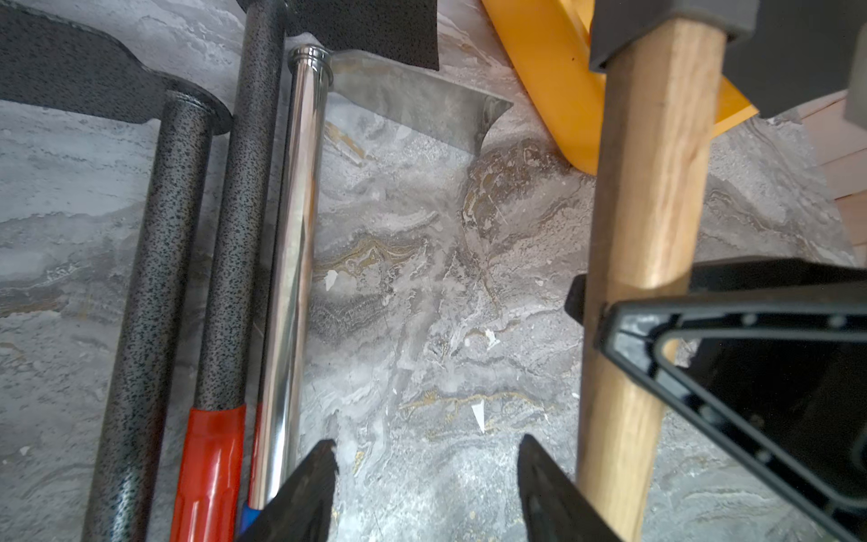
Robot, how far forward along the gripper's pointing direction is the handle @ <642, 188> from your fingertips?
0.022 m

What's the remaining forward stroke to the yellow storage box @ <553, 71>?
0.195 m

Which way to the handle @ <642, 188> from the tool tip, left or right?
right

What would it take, sideways and vertically, for the arm to point at the yellow storage box @ <553, 71>?
0.092 m right / 0.113 m up

